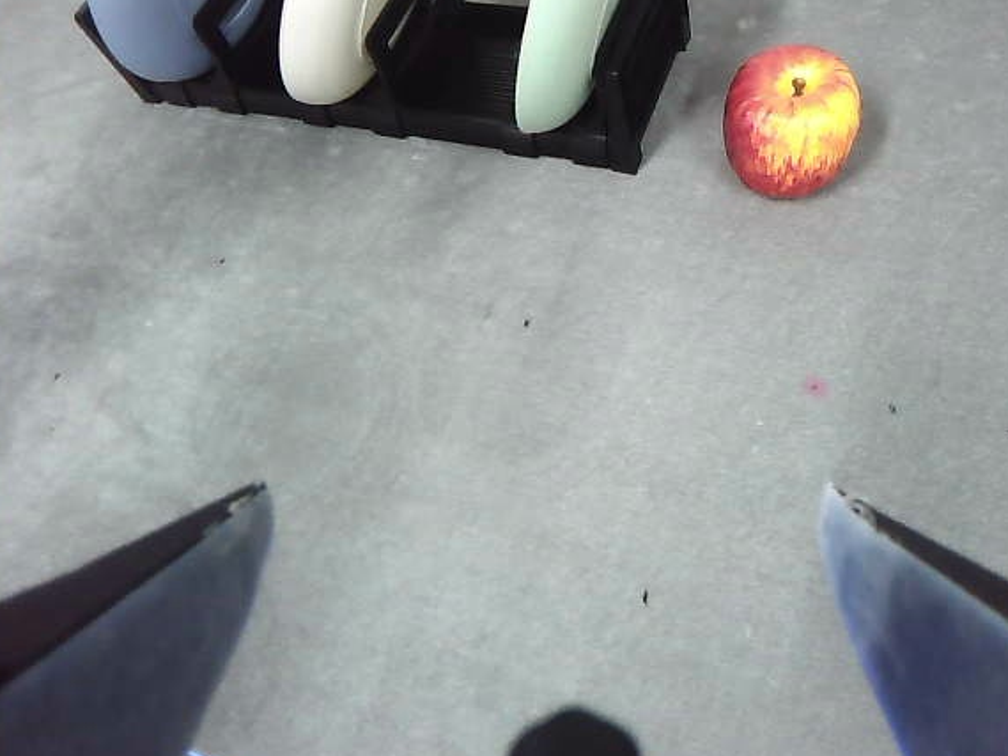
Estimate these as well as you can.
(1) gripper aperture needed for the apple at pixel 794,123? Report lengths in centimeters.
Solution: About 6.9 cm.
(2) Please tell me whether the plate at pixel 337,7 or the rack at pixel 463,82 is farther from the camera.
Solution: The rack.
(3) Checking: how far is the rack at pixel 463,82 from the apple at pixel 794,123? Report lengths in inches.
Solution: I'd say 9.5 in.
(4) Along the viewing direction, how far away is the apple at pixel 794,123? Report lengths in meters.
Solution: Its depth is about 0.401 m.
